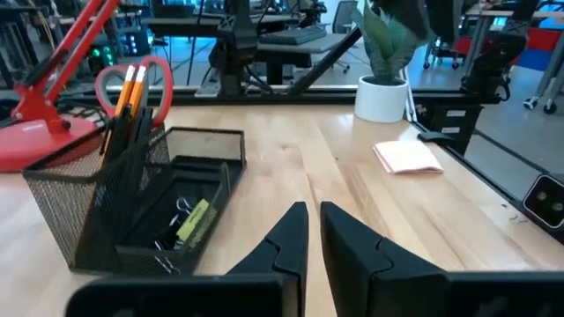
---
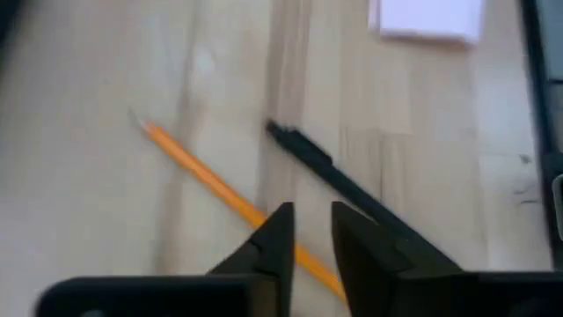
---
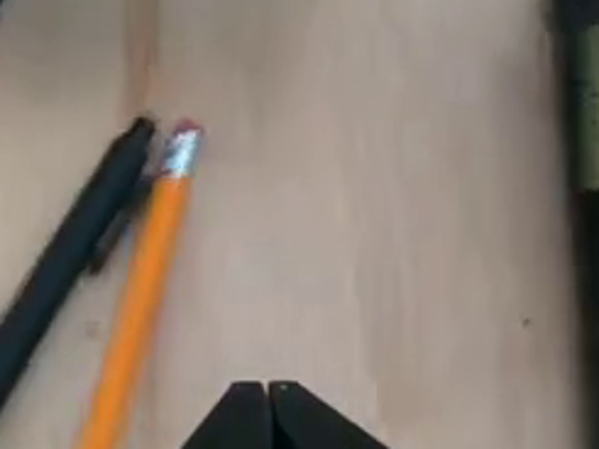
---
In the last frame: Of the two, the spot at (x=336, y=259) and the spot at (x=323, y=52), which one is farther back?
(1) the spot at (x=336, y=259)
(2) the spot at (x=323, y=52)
2
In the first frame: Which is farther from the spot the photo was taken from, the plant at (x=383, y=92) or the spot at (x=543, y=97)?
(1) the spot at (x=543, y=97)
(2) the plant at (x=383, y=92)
1
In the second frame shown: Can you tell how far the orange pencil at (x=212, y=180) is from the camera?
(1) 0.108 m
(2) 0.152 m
2
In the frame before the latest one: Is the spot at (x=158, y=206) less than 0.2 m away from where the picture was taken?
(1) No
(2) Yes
2
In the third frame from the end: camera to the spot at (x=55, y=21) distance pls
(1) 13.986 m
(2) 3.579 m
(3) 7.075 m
2
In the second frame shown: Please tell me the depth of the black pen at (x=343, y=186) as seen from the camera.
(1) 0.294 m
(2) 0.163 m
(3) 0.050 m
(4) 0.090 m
2
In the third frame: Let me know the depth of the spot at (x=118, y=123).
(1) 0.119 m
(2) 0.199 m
2
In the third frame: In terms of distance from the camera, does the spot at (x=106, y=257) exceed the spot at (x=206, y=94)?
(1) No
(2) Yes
1
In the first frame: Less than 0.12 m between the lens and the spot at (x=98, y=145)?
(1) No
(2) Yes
1
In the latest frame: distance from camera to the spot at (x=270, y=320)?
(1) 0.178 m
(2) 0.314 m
1
